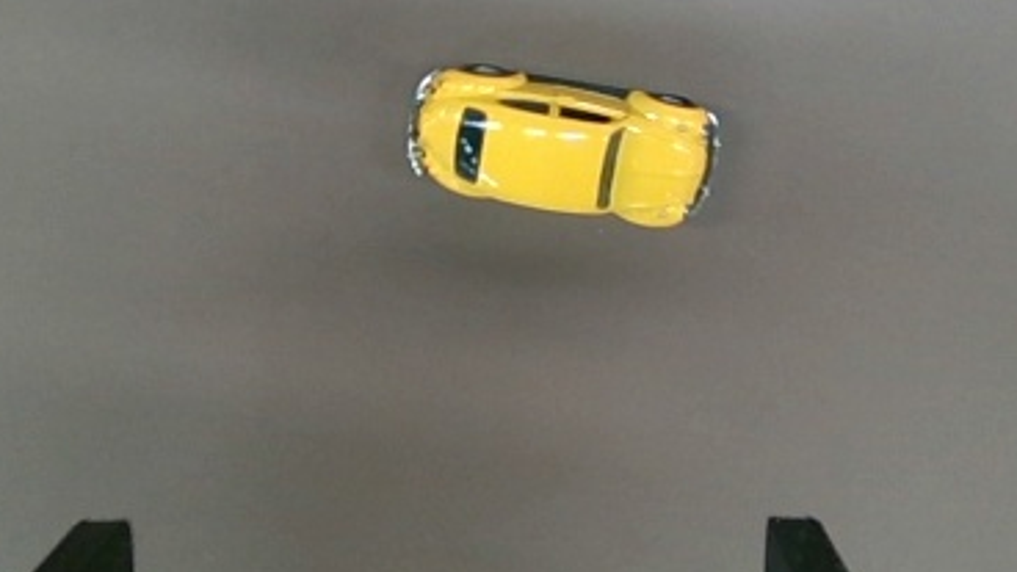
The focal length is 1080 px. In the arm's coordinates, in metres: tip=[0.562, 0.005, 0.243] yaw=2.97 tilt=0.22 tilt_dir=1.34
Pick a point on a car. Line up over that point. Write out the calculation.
Car: at (559, 147)
Spot straight below the gripper: (497, 129)
Offset right in the picture ≈ 0.021 m
Offset up in the picture ≈ -0.005 m
Picture right, in the arm's axes = (cos(yaw), sin(yaw)) = (cos(2.97), sin(2.97)) = (-0.985, 0.171)
Picture up, in the arm's axes = (-sin(yaw), cos(yaw)) = (-0.171, -0.985)
Move = offset right × picture right + offset up × picture up = 0.021 × (-0.985, 0.171) + (-0.005) × (-0.171, -0.985) = (-0.020, 0.009) m
Target = tip + move = (0.562, 0.005) + (-0.020, 0.009) = (0.542, 0.014) m
Length of the move = √((-0.020)² + 0.009²) = 0.022 m
Already lined up (within 0.02 m)? 0.022 ≥ 0.02, so no
